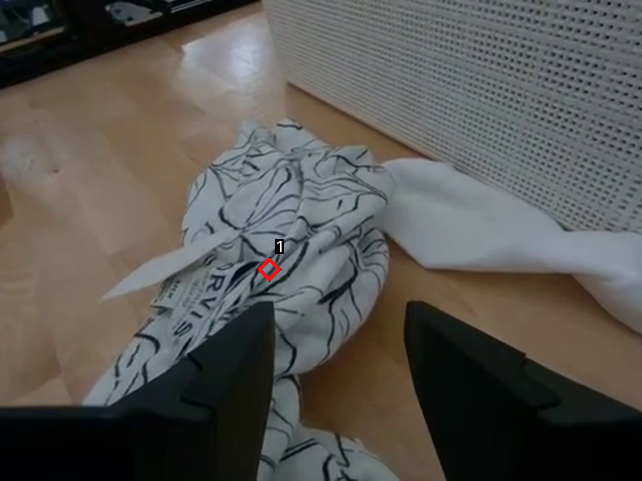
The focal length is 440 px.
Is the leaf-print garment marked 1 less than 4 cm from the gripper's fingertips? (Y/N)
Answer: N
